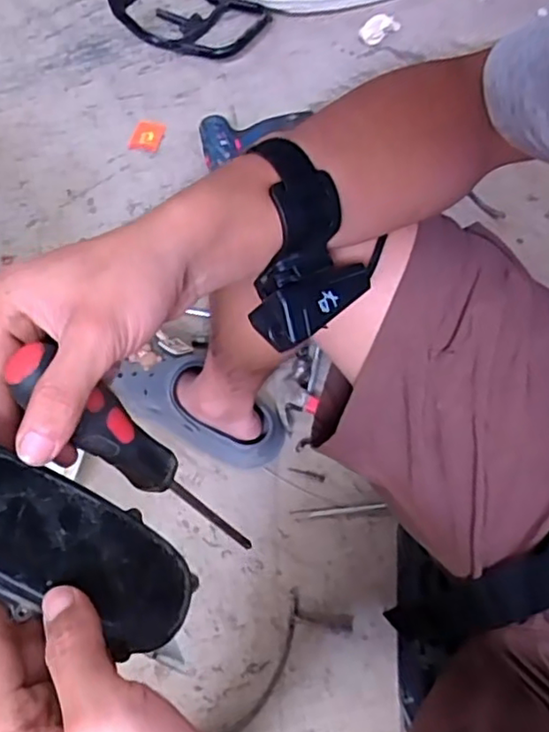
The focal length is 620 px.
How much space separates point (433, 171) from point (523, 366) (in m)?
0.140

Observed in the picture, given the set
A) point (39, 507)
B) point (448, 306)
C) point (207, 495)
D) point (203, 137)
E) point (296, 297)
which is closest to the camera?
point (39, 507)

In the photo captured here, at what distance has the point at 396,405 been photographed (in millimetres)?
444

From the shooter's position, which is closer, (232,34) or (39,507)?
(39,507)

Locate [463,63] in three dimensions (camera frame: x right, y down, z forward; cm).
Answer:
(10.4, -17.2, 37.6)

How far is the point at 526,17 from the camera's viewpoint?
1326mm

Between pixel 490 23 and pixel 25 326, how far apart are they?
1.329 metres

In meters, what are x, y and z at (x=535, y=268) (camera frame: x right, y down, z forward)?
(0.373, -0.143, 0.982)

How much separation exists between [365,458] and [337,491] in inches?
12.15

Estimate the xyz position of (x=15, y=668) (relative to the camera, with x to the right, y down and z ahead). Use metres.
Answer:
(-0.093, 0.108, 0.208)

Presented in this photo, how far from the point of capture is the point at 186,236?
0.924 ft

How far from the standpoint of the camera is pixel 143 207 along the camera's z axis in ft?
3.199

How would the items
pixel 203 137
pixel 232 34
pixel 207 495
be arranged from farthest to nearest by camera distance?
1. pixel 232 34
2. pixel 203 137
3. pixel 207 495

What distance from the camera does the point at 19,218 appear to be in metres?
0.929

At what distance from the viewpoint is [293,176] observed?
318 millimetres

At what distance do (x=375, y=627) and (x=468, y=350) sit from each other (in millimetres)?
427

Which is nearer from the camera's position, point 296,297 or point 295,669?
point 296,297

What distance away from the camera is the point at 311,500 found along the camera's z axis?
77.2 cm

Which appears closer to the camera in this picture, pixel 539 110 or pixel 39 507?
pixel 39 507

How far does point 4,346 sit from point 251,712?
1.815 feet

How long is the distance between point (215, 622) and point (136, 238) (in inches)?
21.58

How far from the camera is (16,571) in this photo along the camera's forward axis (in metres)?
0.223

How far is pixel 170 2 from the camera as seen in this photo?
1251 mm
